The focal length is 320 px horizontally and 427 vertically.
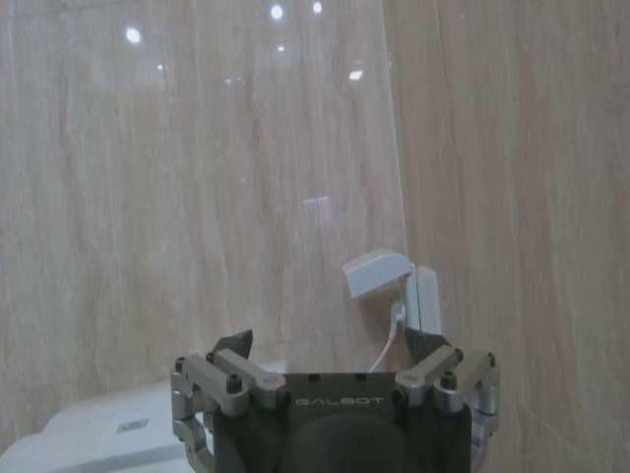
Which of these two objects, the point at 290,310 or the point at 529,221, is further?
the point at 290,310

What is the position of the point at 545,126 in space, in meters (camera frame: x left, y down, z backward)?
(-0.221, -0.082, -0.305)

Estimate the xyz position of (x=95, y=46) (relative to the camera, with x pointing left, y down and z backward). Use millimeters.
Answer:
(481, -317, -692)

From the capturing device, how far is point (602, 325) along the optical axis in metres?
0.259

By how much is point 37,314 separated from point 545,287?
34.68 inches

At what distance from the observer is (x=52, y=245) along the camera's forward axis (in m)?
0.667

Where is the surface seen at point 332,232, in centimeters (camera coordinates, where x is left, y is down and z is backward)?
(-3.2, -1.4, -66.3)

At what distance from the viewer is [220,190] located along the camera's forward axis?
67.3 centimetres

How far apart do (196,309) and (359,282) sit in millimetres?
353

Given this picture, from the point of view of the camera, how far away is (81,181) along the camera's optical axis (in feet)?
2.215

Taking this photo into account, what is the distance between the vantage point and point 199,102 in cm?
68.4

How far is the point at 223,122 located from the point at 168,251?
0.235 meters

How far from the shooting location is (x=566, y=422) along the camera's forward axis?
1.016ft

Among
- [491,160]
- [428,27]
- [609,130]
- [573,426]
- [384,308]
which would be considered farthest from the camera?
[384,308]

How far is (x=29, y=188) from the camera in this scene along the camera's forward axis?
673 millimetres

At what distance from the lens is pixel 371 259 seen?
0.523 m

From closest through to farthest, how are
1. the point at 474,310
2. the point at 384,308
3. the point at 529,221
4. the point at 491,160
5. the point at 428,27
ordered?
the point at 529,221 → the point at 491,160 → the point at 474,310 → the point at 428,27 → the point at 384,308

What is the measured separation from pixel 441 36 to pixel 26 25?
85.7 centimetres

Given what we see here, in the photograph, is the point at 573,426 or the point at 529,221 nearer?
the point at 573,426

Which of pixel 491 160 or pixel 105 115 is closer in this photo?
pixel 491 160

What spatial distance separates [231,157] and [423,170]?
395 millimetres

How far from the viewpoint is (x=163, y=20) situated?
69.6cm

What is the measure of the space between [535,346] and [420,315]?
0.705ft
